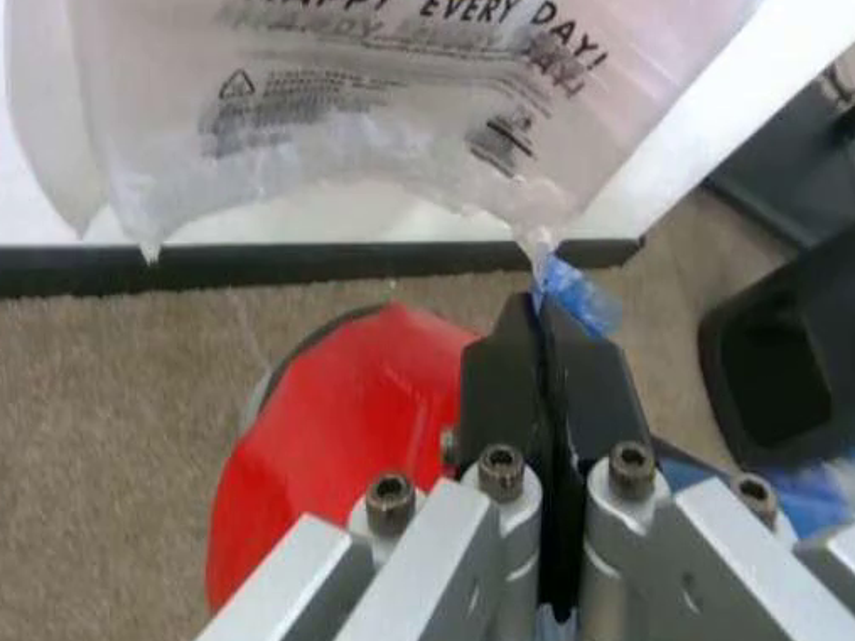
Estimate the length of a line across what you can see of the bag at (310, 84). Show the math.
Physical size ~ 32.2 cm
Edge pixels: (83, 84), (688, 84)
Apparent size = 688 - 83 = 605 px
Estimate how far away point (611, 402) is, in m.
0.102
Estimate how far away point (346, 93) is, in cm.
32.6
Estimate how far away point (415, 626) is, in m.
0.061
